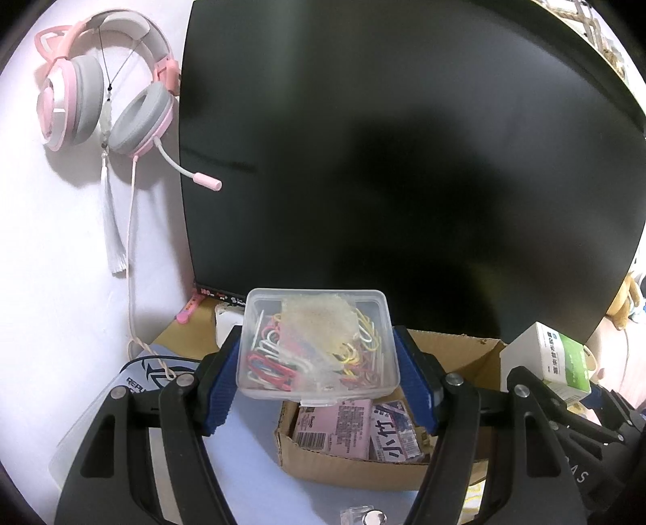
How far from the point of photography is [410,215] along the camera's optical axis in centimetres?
19.9

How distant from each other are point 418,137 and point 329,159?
74mm

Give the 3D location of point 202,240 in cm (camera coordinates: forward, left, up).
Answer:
(26.0, 13.3, 2.9)

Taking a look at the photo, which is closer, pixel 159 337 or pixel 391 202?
pixel 391 202

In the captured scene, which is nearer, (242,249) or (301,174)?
(301,174)

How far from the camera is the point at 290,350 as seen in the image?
0.326 feet

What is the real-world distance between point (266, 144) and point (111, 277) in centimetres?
28.3

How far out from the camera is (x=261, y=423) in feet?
0.791

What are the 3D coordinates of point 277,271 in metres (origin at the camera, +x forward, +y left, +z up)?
(0.260, 0.044, -0.007)

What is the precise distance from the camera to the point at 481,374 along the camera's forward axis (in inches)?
10.28

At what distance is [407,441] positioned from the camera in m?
0.200

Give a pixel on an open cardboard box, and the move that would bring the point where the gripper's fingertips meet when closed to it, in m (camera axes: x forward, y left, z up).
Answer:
(363, 470), offset (0.005, -0.032, -0.116)

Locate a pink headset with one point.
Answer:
(101, 81)

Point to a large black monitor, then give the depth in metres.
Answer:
(403, 161), 0.178 metres

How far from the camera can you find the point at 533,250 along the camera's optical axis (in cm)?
18.1

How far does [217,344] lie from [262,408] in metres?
0.126

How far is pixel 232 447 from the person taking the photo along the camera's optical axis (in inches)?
8.11

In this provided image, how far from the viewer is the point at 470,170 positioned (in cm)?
16.6

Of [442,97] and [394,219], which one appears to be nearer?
[442,97]

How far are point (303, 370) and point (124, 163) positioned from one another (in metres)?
0.350
